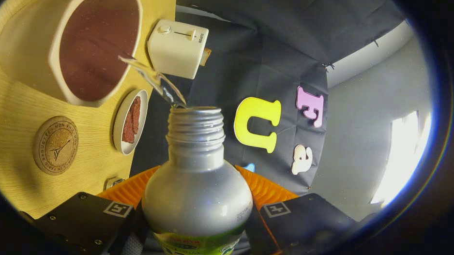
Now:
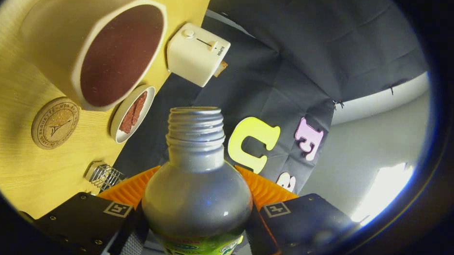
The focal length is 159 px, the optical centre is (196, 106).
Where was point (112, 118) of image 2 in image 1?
[112, 131]
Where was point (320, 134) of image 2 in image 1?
[320, 98]
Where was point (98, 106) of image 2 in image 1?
[90, 101]
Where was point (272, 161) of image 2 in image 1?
[282, 136]
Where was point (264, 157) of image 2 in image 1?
[273, 134]
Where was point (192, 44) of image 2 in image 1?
[171, 38]
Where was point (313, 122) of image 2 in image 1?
[310, 88]
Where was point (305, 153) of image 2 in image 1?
[312, 121]
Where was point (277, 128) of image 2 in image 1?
[277, 102]
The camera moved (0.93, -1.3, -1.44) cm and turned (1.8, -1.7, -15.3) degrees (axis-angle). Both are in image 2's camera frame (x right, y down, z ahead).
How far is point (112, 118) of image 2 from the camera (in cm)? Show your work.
Same point in image 1: (112, 131)
Lens distortion: too large to triangulate
Depth by eye ≈ 34.9 cm
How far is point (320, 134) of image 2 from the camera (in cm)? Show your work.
Same point in image 1: (320, 98)
Lens distortion: too large to triangulate
Depth by eye ≈ 98.1 cm
